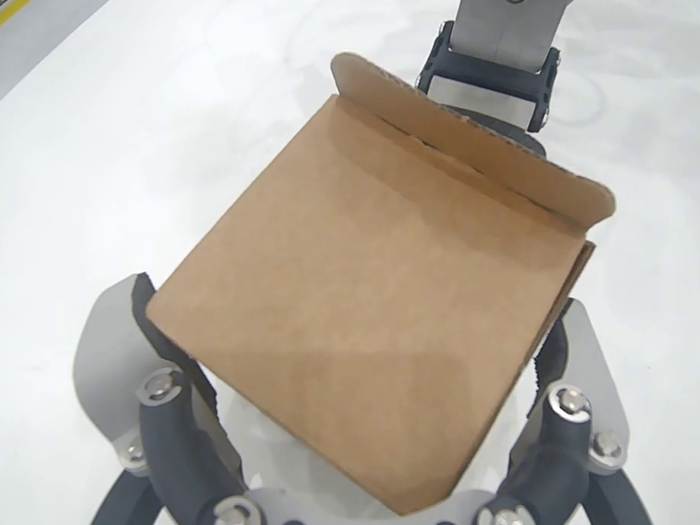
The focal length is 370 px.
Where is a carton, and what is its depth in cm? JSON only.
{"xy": [367, 303], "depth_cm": 9.2}
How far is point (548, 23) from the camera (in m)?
0.126
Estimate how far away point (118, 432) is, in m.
0.077
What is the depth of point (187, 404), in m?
0.077
